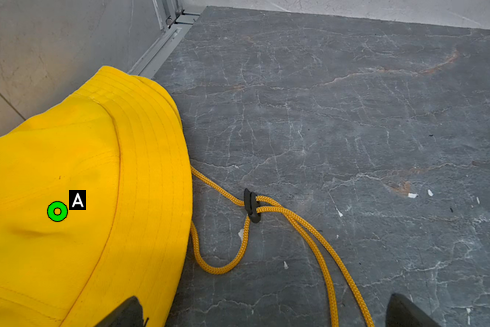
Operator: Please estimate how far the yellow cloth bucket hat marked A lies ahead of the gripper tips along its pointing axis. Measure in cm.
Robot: Approx. 6.9 cm.
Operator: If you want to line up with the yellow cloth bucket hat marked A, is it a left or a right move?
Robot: Left.
